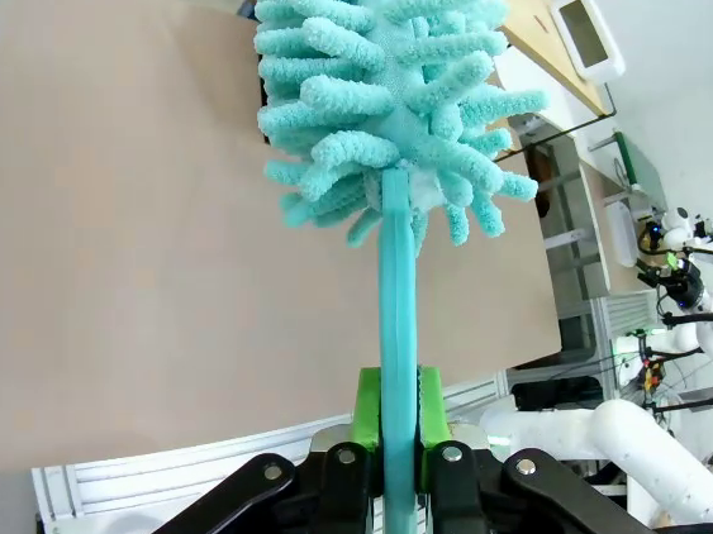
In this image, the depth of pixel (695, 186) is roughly 280.7 centimetres.
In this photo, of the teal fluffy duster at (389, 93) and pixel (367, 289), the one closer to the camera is the teal fluffy duster at (389, 93).
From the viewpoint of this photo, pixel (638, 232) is 203.1 centimetres away.
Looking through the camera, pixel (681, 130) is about 285.8 centimetres away.
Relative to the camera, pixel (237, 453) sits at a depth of 62.6 centimetres.
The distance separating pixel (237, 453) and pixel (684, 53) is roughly 352.2 centimetres.
